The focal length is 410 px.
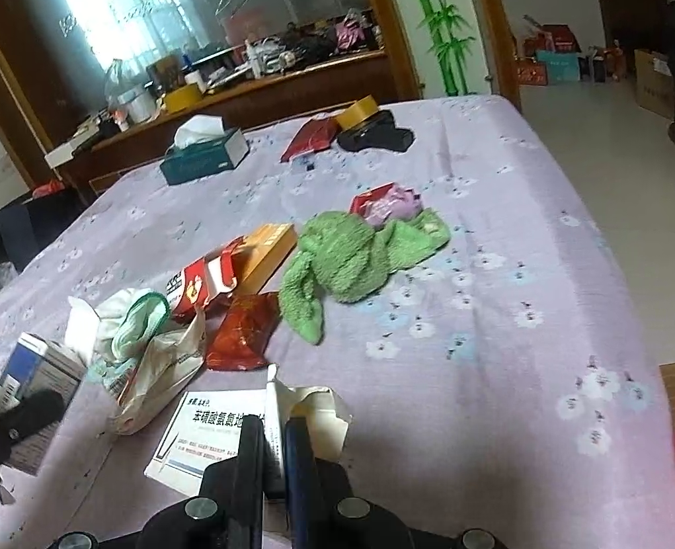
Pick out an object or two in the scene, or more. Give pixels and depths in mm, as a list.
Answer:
- green towel (340,260): 282 mm
- orange box (272,248): 379 mm
- white medicine box (208,434): 143 mm
- purple flowered tablecloth (506,288): 292 mm

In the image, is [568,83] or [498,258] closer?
[498,258]

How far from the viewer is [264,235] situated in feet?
1.313

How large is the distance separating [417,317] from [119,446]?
246 mm

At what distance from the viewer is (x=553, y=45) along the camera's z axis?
3118 millimetres

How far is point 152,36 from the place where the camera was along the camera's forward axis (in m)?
1.039

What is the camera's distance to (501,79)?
0.844 meters

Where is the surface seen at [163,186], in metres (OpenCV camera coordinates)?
(-0.332, -0.180, 0.730)

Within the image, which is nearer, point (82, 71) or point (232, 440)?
point (232, 440)

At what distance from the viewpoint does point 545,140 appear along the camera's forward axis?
2.269 meters

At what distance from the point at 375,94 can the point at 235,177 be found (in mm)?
484

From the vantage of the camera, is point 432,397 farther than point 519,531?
Yes

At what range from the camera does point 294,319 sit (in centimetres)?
29.2

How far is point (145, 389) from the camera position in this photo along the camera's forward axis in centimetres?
24.9

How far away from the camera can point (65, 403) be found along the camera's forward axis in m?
0.179

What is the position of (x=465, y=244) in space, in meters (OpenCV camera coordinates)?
(0.114, -0.028, 0.347)

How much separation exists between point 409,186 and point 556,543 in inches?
15.32

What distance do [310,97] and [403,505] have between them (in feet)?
3.094
